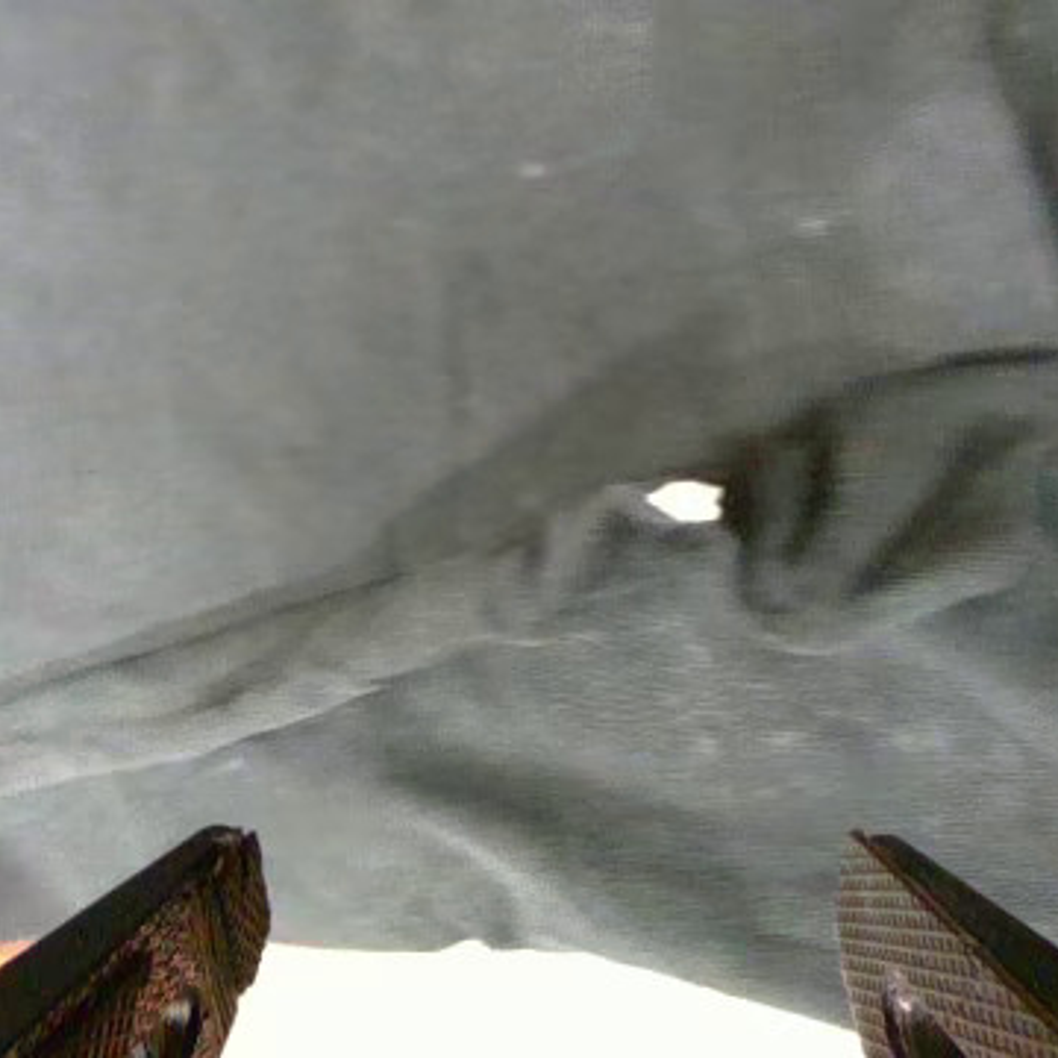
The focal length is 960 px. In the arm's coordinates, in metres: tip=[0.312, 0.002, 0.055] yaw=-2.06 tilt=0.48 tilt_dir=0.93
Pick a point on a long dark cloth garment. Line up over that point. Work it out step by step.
Long dark cloth garment: pixel (195, 324)
Where the gripper would land: (745, 615)
Gap right in the image: about -0.119 m
Gap up in the image: about 0.036 m
Image right, in the arm's axes = (cos(yaw), sin(yaw)) = (cos(-2.06), sin(-2.06)) = (-0.470, -0.883)
Image up, in the arm's axes = (-sin(yaw), cos(yaw)) = (0.883, -0.470)
Move = gap right * image right + gap up * image up = -0.119 * (-0.470, -0.883) + 0.036 * (0.883, -0.470) = (0.088, 0.088) m
Goal = tip + move = (0.312, 0.002) + (0.088, 0.088) = (0.400, 0.090) m
Length of the move = sqrt(0.088^2 + 0.088^2) = 0.124 m
Lined up already (within 0.02 m)? 0.124 >= 0.02, so no
